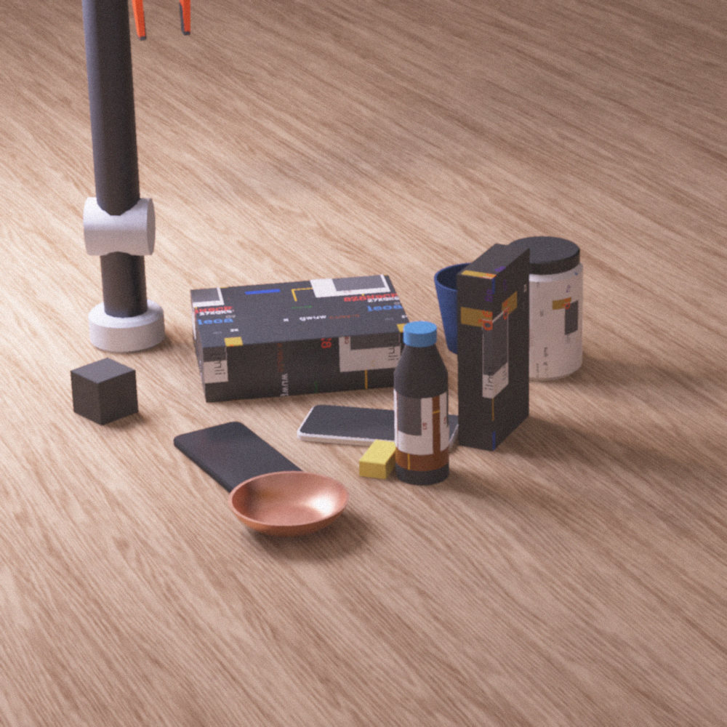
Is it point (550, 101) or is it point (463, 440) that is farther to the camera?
point (550, 101)

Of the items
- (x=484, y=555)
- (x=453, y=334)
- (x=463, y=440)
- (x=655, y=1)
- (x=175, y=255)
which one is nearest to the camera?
(x=484, y=555)

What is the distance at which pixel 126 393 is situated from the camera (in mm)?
2221

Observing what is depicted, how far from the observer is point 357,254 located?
263.7cm

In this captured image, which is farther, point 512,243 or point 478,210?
point 478,210

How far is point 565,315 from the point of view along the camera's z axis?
2257 mm

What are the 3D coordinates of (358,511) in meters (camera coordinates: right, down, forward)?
(-0.005, 0.133, 2.028)

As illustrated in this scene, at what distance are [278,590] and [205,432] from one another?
0.313 m

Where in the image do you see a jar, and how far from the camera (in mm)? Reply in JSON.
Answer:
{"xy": [554, 307], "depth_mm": 2248}

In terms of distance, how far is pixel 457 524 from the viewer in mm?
1999

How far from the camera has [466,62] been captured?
338.3cm

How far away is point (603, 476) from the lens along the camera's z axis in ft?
6.824

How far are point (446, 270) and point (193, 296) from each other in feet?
0.876

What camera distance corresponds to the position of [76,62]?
3.438 meters

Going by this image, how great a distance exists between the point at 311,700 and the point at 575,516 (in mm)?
376

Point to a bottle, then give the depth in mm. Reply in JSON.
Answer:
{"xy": [421, 408], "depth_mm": 2041}

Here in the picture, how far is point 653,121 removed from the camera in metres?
3.083

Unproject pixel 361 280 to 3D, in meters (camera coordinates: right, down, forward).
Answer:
(-0.002, -0.087, 2.388)

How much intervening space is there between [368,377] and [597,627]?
0.521m
